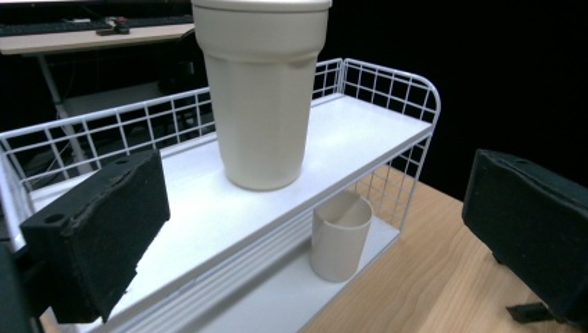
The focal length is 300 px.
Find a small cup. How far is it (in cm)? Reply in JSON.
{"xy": [339, 235], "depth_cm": 33.9}
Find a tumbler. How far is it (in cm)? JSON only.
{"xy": [261, 97], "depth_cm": 20.1}
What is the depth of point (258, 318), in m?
0.351
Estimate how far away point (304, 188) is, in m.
0.252
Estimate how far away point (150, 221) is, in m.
0.084
